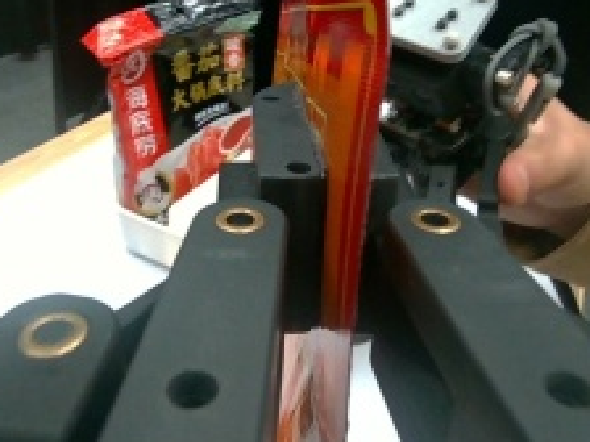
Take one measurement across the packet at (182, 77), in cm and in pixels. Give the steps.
True size ≈ 15.0 cm
Opposite edges: (165, 0), (205, 177)
Size in the image = sqrt((205 - 165)^2 + (177 - 0)^2) = 181 px
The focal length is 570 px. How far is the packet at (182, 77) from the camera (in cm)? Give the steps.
Distance from the camera = focal length * true size / size in the image = 570 * 15.0 / 181 = 47.2 cm
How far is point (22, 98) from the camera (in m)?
2.237
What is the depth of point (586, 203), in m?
0.298
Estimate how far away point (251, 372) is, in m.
0.053
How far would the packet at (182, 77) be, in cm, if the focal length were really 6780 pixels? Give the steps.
Distance from the camera = focal length * true size / size in the image = 6780 * 15.0 / 181 = 561.9 cm
